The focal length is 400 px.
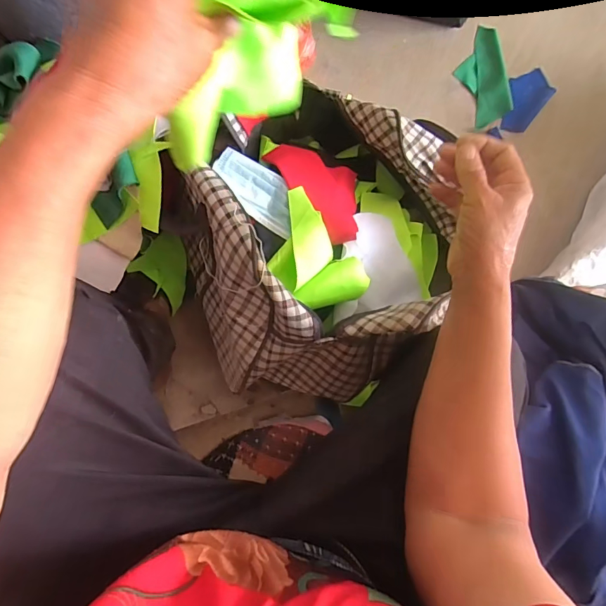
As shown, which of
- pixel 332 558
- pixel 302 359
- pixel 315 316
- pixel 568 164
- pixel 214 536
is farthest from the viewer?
pixel 568 164

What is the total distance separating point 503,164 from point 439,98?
49.0 centimetres

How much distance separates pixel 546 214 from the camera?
0.740 meters

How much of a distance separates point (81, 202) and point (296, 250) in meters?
0.351

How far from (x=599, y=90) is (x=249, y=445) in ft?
3.017

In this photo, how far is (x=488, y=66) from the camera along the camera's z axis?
2.490 feet

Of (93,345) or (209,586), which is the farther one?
(93,345)

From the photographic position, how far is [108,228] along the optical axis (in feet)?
1.668

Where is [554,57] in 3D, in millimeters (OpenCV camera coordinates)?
(489, -477, 786)

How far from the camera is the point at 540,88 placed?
758 millimetres

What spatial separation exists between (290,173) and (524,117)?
0.512 meters

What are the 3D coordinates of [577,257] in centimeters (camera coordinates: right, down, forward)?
(45.8, -7.6, 67.4)

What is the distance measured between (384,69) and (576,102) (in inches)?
15.02

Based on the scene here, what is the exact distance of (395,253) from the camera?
1.946ft

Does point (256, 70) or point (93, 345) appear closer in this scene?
point (93, 345)

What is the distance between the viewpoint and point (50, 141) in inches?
6.98

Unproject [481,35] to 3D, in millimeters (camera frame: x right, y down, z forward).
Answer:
(339, -509, 770)

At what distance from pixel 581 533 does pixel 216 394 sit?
50.9 cm

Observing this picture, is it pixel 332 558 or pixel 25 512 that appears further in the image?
pixel 332 558

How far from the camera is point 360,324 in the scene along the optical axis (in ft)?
1.522

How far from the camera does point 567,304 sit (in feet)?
1.941

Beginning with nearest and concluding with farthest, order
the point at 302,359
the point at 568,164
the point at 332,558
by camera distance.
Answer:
the point at 332,558, the point at 302,359, the point at 568,164

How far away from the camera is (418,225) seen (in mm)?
607
